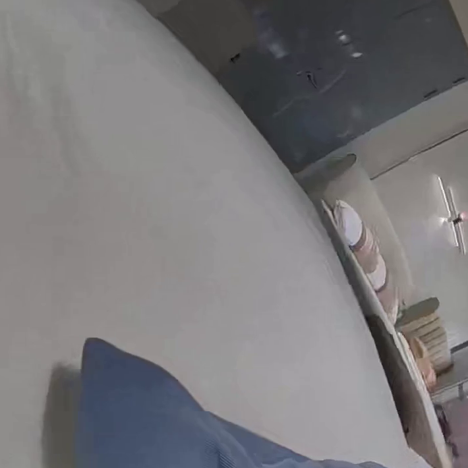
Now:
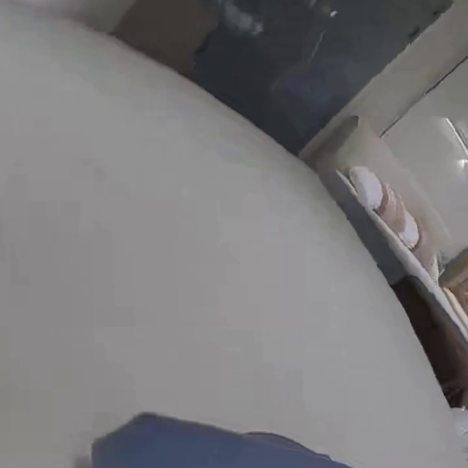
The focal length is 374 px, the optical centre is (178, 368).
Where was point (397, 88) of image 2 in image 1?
[399, 139]
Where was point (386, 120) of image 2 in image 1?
[381, 165]
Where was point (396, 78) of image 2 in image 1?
[401, 129]
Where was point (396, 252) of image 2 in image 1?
[364, 290]
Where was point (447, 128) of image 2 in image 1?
[436, 185]
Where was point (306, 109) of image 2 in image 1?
[308, 138]
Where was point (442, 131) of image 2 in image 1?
[431, 187]
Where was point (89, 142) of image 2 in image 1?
[181, 142]
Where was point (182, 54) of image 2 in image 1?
[213, 61]
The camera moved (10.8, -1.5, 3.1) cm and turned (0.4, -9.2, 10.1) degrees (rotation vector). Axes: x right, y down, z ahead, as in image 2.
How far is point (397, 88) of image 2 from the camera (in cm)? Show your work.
Match in image 1: (399, 139)
Lens distortion: too large to triangulate
Depth by eye ≈ 206.9 cm
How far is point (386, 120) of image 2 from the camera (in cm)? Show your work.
Match in image 1: (381, 165)
Lens distortion: too large to triangulate
Depth by eye ≈ 231.8 cm
